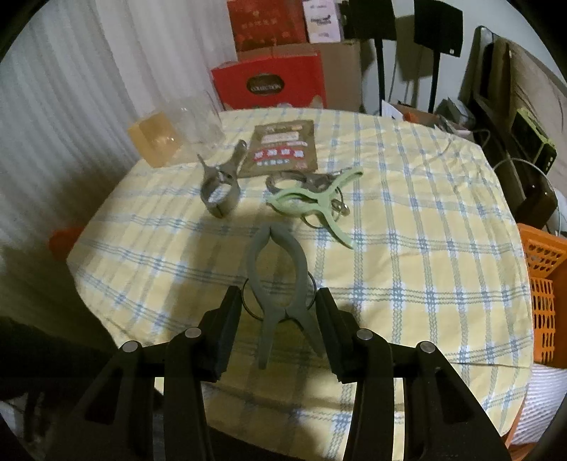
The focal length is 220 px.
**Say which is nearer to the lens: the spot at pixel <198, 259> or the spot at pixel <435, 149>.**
the spot at pixel <198, 259>

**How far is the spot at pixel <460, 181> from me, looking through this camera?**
17.7 cm

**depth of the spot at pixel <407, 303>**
12.6 cm

